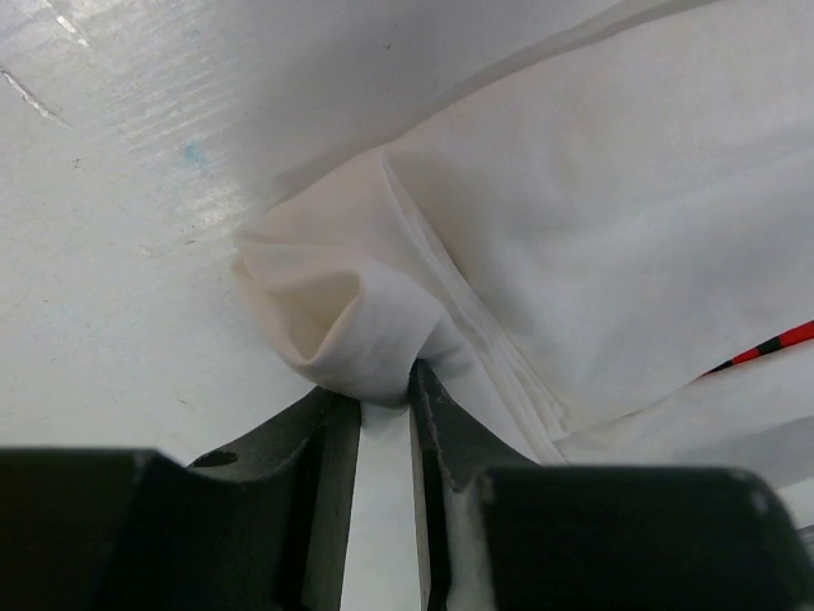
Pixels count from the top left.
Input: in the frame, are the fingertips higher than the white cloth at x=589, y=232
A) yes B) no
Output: B
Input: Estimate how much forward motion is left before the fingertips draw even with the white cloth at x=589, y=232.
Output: 20 mm
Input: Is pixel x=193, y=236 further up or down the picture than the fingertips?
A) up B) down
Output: A
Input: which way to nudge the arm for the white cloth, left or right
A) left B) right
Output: B
